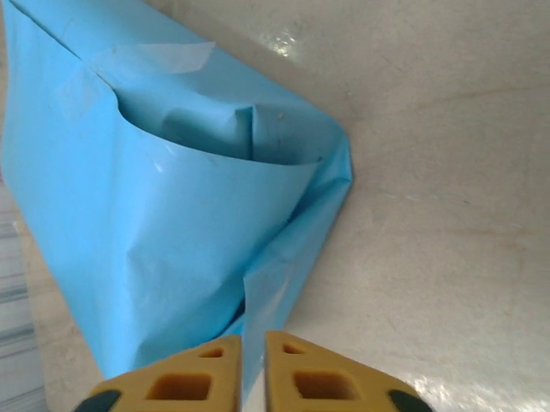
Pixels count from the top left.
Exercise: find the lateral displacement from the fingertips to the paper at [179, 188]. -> Left by 0.023 m.
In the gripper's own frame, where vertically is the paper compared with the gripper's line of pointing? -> Up by 0.031 m.
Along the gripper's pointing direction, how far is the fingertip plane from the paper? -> 0.035 m.
